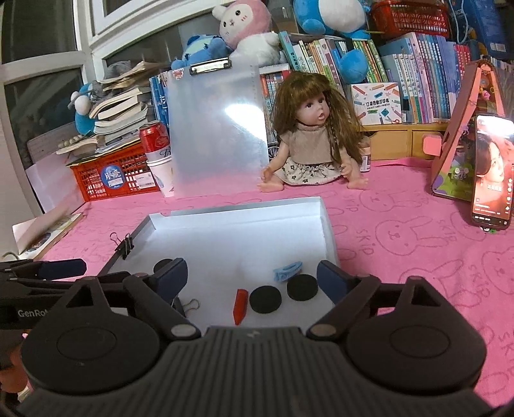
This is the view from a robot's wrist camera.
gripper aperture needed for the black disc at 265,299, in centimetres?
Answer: The black disc at 265,299: about 3.3 cm.
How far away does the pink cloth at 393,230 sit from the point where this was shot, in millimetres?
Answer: It's 295 mm away.
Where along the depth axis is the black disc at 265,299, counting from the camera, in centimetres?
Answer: The black disc at 265,299 sits about 23.3 cm away.
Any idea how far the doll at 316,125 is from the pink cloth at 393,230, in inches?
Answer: Best guess: 9.5 in.
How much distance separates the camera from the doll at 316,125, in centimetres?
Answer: Estimated at 42.6 cm.
